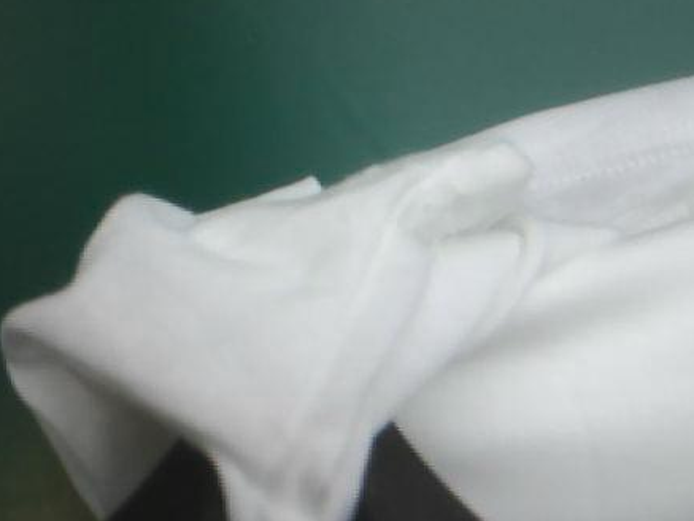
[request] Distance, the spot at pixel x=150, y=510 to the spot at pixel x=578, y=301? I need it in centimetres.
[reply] 12.3 centimetres
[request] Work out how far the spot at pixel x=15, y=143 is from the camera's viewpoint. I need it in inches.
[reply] 7.6 inches
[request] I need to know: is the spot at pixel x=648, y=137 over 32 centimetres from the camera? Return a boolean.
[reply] false
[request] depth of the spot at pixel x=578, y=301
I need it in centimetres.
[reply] 17.9 centimetres
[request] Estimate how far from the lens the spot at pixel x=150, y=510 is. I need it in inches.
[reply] 3.2 inches
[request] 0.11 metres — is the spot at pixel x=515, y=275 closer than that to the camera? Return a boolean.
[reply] false
